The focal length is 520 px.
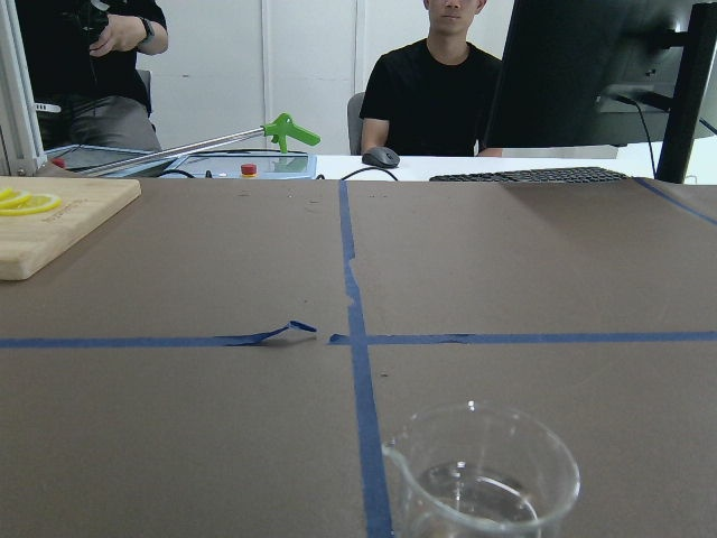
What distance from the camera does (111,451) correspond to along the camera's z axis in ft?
0.743

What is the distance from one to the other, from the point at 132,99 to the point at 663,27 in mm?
1435

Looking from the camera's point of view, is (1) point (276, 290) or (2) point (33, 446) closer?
(2) point (33, 446)

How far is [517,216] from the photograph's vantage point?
22.19 inches

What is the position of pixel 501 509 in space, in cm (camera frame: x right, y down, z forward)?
(5.6, 9.6, 20.4)

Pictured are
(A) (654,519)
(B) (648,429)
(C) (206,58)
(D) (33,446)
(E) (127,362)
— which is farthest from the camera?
(C) (206,58)

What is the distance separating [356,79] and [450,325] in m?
2.295

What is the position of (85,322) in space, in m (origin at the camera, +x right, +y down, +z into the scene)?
(-0.174, 0.035, 0.328)

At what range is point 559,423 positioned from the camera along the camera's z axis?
25.3 centimetres

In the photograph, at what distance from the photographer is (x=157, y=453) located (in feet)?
0.743

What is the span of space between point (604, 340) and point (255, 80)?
7.730 ft

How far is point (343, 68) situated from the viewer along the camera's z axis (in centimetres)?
241.9

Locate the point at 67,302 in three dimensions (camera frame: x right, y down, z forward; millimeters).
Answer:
(-198, 24, 351)

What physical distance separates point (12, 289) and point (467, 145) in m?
1.520

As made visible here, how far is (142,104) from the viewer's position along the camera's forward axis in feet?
5.427

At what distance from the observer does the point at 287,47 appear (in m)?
2.360

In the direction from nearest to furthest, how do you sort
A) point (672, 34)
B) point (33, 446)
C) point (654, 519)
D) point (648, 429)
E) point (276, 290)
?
1. point (654, 519)
2. point (33, 446)
3. point (648, 429)
4. point (276, 290)
5. point (672, 34)

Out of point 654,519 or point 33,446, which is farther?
point 33,446

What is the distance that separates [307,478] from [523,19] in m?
0.646

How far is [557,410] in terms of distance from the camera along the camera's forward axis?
0.262 m

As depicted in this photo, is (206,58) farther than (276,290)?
Yes

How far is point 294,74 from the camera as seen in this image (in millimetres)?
2409

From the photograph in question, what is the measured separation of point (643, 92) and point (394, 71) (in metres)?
0.974
